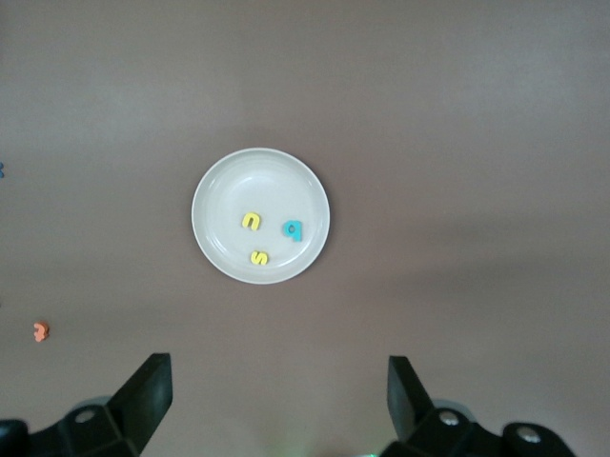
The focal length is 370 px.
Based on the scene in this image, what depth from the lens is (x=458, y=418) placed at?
103 millimetres

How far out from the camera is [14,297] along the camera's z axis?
0.588 meters

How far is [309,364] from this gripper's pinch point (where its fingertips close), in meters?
0.475

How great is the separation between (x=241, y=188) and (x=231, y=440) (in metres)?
0.442

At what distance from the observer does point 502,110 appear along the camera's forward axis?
0.525 m

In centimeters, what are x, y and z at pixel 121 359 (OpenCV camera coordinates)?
(-31.0, 21.6, 61.0)

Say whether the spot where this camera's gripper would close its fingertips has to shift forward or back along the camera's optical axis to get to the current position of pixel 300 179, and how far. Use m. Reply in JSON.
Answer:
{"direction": "forward", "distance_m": 0.372}

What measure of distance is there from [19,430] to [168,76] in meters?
0.510

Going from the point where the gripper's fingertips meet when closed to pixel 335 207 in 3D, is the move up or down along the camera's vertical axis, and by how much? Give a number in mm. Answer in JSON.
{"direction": "up", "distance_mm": 94}

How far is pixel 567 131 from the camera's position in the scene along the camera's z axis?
0.531m

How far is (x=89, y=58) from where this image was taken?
0.513m

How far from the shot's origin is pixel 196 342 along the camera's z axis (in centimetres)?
60.3

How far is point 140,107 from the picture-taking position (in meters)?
0.526

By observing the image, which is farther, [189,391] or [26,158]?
[189,391]

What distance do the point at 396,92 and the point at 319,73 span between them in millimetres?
111

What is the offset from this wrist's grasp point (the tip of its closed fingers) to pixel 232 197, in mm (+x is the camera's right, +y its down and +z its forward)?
(-100, -108, 382)

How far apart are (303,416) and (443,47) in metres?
0.620

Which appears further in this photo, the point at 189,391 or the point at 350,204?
the point at 189,391

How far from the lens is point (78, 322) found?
0.597m

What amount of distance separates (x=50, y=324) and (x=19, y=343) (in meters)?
0.066

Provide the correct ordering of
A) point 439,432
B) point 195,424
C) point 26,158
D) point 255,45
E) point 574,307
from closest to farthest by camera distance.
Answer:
point 439,432 → point 255,45 → point 26,158 → point 574,307 → point 195,424

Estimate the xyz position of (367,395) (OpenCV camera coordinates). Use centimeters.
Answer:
(10.2, 28.1, 62.2)

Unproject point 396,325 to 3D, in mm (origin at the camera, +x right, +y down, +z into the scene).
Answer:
(143, 154, 594)

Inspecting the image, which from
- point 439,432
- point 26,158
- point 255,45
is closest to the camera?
point 439,432

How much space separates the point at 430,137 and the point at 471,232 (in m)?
0.159

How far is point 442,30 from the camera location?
504mm
